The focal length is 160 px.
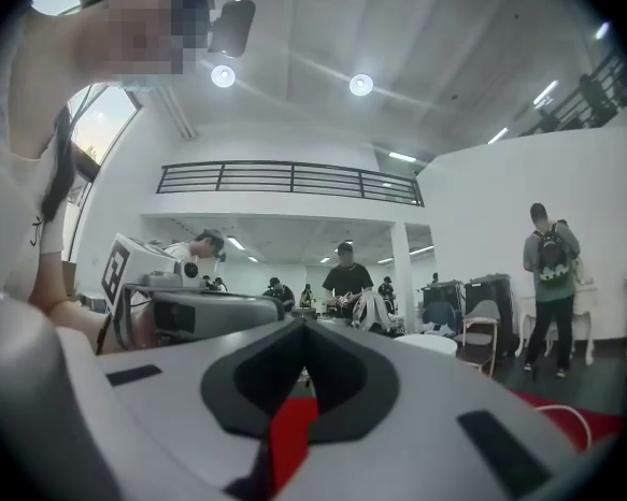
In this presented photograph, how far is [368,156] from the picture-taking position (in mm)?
3308

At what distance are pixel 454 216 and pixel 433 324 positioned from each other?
1857mm

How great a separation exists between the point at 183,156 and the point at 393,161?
501.8 cm

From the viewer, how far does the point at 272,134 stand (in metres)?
3.10

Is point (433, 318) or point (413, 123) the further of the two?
point (413, 123)

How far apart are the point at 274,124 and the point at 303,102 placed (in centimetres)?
82.4

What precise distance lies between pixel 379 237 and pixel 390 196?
1.19m

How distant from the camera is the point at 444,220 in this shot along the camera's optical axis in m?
2.48

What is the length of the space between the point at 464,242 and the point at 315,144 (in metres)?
3.43

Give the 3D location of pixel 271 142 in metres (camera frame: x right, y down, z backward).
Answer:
(-0.915, -2.330, -3.055)

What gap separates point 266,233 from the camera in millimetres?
3896

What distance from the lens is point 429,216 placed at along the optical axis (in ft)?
9.56

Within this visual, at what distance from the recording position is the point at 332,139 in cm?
327.3

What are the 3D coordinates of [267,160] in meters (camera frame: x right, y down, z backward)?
(-0.931, -1.790, -2.928)

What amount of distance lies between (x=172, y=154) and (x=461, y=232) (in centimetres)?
606.3

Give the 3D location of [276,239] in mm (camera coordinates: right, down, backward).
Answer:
(-963, -293, -4213)

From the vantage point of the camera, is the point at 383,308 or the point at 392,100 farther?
the point at 392,100

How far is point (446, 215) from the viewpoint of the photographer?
7.911 ft

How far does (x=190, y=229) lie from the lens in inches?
141.40

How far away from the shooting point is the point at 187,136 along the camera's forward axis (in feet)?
9.09

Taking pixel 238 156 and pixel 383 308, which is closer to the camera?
pixel 383 308
